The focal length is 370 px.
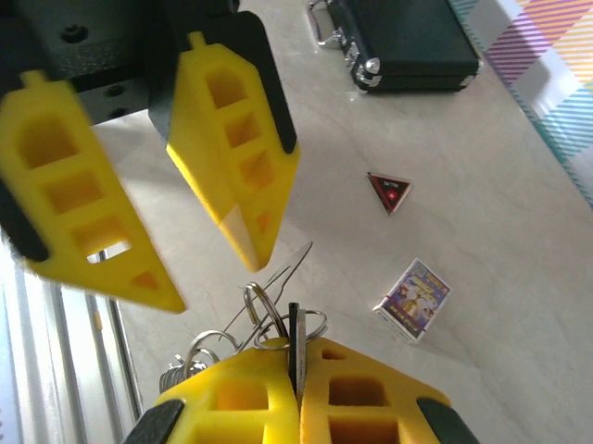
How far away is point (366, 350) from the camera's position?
41.7cm

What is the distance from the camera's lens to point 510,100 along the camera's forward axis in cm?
65.2

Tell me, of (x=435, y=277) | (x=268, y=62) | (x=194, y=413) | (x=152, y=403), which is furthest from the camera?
(x=435, y=277)

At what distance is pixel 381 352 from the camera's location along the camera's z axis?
41.9 cm

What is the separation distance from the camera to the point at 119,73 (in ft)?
0.39

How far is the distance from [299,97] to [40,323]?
17.06 inches

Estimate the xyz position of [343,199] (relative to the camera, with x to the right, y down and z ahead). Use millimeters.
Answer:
(69, -32, 492)

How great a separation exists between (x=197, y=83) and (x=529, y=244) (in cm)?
57.6

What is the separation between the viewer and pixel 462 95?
62.8 centimetres

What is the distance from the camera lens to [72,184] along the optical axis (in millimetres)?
81

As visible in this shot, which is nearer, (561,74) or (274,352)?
(274,352)

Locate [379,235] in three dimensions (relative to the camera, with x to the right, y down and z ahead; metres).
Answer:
(0.115, 0.016, 0.481)

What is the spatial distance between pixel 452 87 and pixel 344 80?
0.603ft

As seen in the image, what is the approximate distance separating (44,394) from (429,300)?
414 millimetres

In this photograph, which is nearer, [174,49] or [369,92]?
[174,49]

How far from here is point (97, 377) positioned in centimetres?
35.1

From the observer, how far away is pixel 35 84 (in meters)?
0.08
